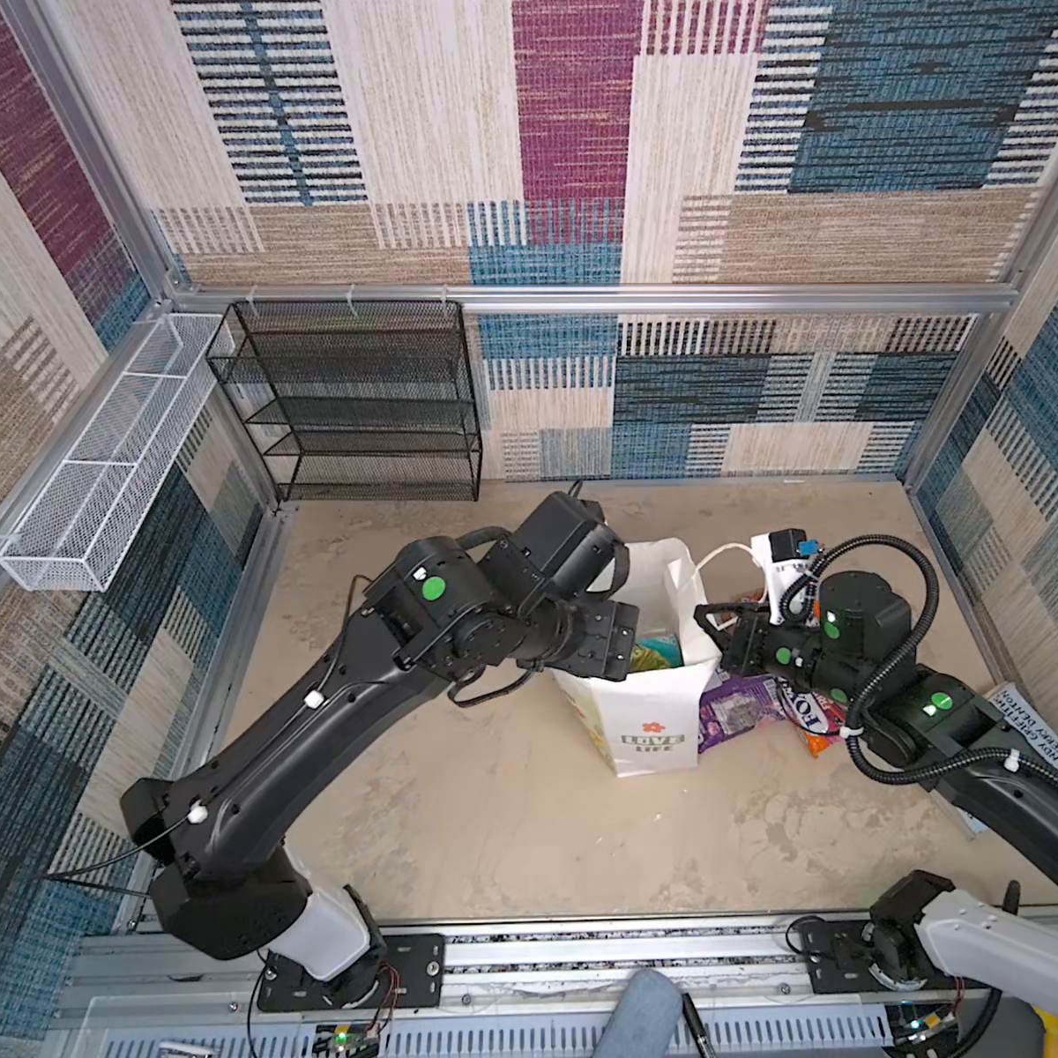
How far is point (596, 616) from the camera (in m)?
0.560
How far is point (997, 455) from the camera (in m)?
1.044
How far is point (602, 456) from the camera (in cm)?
123.9
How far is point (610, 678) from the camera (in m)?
0.565
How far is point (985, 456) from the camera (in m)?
1.080
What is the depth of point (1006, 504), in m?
1.028
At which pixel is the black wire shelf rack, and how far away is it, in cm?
(360, 399), 113.5 cm
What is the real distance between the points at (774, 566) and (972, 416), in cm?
69.2
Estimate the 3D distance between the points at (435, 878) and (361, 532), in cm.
59.6
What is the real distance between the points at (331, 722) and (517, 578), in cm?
14.6
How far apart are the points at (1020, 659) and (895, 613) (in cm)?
63.8
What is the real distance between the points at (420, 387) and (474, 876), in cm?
74.9
